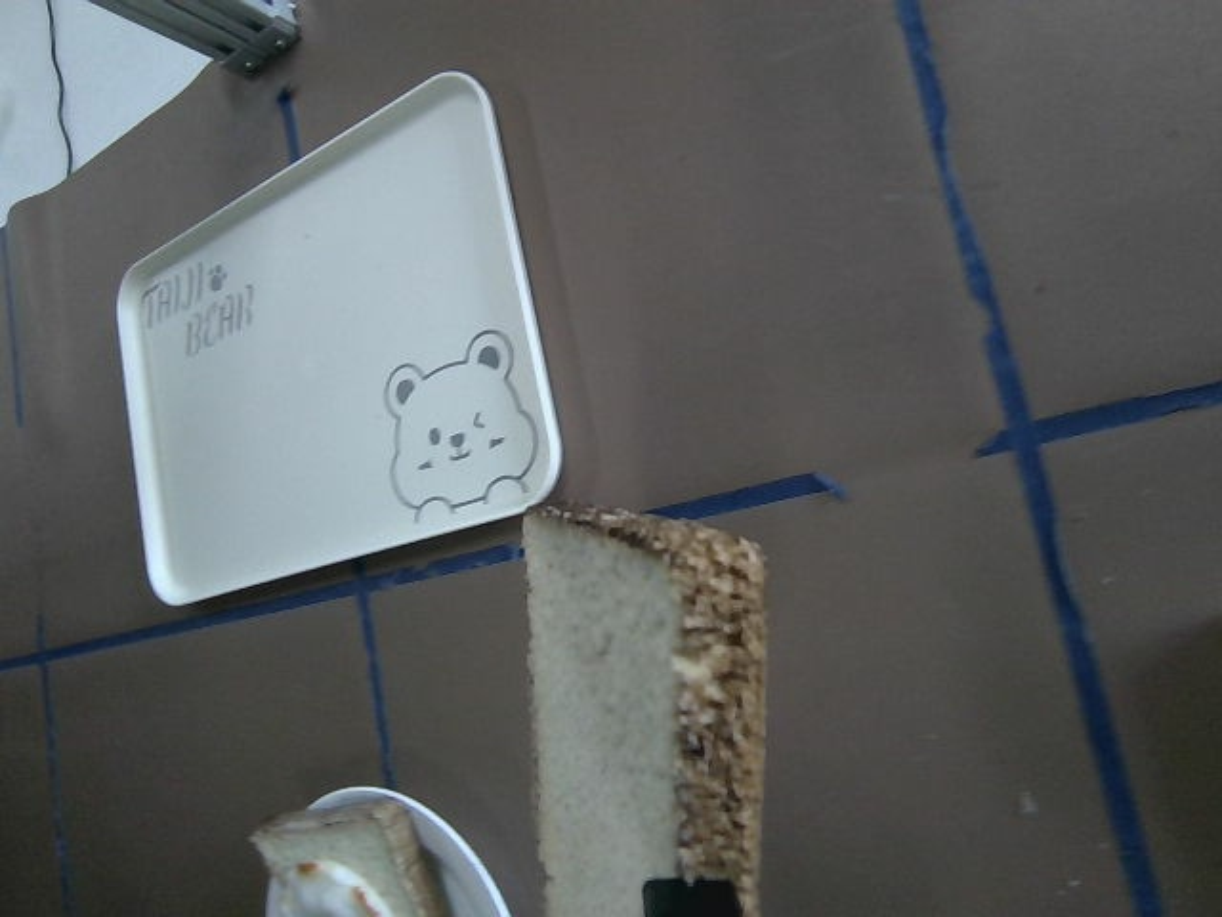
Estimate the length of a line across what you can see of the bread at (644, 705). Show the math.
Physical size ≈ 5.3 cm
Opposite edges: (644, 516), (644, 881)
Apparent size = 881 − 516 = 365 px
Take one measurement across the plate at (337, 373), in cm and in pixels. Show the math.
Physical size ≈ 27.2 cm
Opposite edges: (284, 170), (365, 553)
Apparent size = √((365 − 284)² + (553 − 170)²) = 391 px
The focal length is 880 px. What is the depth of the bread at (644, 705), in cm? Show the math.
Depth = focal length × physical size ÷ apparent size = 880 × 5.3 ÷ 365 = 12.8 cm
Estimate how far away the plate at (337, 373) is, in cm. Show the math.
Depth = focal length × physical size ÷ apparent size = 880 × 27.2 ÷ 391 = 61.2 cm
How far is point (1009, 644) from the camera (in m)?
0.367
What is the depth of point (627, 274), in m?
0.469
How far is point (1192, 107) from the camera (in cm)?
34.0
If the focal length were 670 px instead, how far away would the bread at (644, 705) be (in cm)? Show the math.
Depth = focal length × physical size ÷ apparent size = 670 × 5.3 ÷ 365 = 9.7 cm
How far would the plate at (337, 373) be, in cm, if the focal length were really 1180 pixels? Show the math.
Depth = focal length × physical size ÷ apparent size = 1180 × 27.2 ÷ 391 = 82.1 cm
